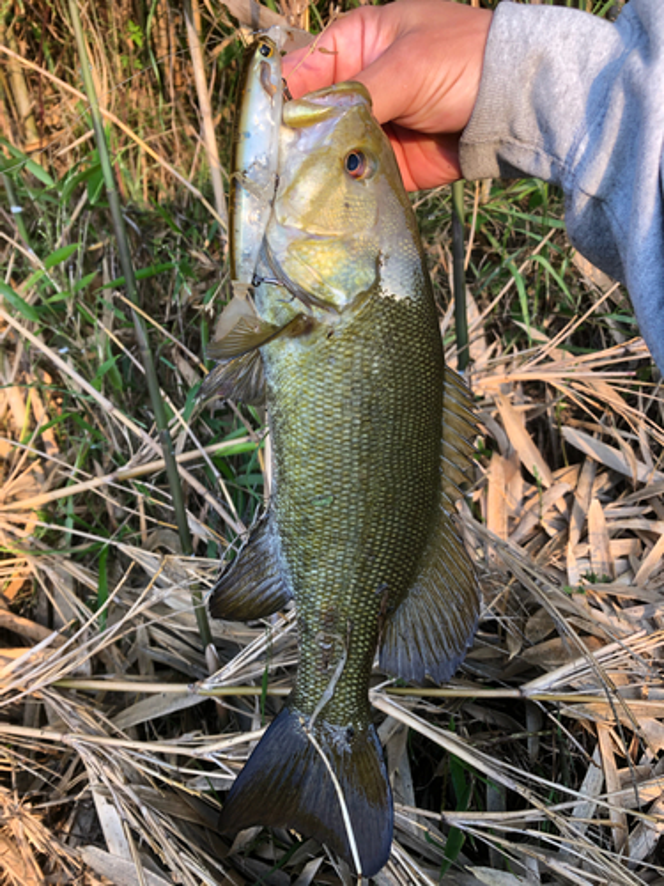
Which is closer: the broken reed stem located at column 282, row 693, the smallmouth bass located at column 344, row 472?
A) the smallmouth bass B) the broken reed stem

A) the smallmouth bass

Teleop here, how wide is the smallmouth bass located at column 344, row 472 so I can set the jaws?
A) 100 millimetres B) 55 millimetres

A) 100 millimetres

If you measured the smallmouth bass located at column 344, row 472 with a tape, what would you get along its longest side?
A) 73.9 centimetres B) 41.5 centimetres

B) 41.5 centimetres

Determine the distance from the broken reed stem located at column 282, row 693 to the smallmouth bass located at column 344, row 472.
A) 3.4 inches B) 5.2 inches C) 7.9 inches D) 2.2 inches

C) 7.9 inches

